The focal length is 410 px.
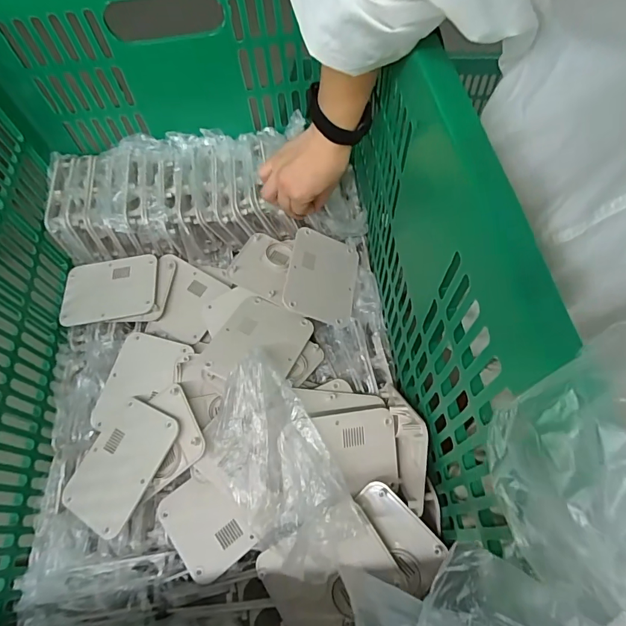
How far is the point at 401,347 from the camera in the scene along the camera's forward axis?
1.492ft

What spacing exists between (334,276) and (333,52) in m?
0.292

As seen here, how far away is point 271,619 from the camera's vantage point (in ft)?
1.318

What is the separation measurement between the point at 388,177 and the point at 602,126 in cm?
22.9

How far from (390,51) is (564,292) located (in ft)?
0.701

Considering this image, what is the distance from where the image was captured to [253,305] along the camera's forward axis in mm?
525

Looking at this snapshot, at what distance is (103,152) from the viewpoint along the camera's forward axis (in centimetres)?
58.8

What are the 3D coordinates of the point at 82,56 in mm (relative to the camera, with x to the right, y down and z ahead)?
(-272, -303, 485)

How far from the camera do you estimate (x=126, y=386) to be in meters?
0.507

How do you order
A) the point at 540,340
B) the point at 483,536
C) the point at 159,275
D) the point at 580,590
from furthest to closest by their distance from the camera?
the point at 159,275 → the point at 483,536 → the point at 540,340 → the point at 580,590

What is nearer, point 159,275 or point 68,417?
point 68,417

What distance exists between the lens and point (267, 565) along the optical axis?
1.326ft

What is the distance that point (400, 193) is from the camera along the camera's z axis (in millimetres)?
385

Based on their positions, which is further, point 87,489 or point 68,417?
point 68,417

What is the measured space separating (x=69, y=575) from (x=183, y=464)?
159 mm

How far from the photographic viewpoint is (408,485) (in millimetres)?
426

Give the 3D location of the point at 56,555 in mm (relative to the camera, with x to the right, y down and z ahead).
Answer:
(-268, 253, 429)

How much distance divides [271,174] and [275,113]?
5.81 inches

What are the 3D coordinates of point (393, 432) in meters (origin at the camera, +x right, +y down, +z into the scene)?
(0.086, 0.127, 0.438)

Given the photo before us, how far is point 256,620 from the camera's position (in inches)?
15.73

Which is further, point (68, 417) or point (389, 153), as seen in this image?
point (68, 417)

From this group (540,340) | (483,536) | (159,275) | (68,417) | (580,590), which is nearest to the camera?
(580,590)

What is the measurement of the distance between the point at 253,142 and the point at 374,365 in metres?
0.363
